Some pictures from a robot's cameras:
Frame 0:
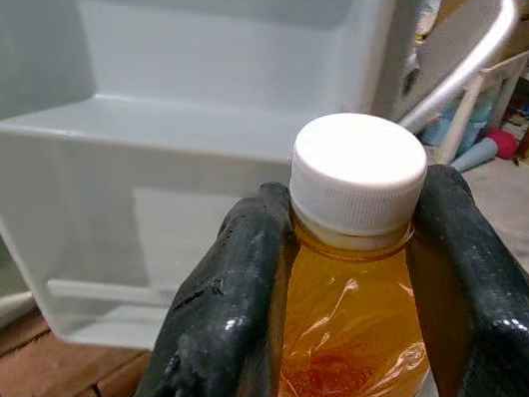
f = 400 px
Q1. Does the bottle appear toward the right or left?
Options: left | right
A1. right

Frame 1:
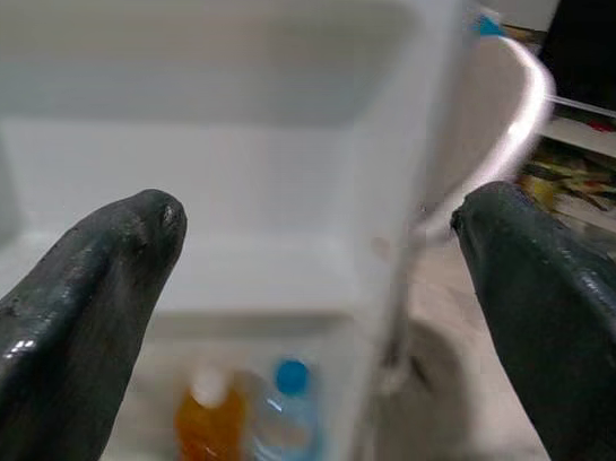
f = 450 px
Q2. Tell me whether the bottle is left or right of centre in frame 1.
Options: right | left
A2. left

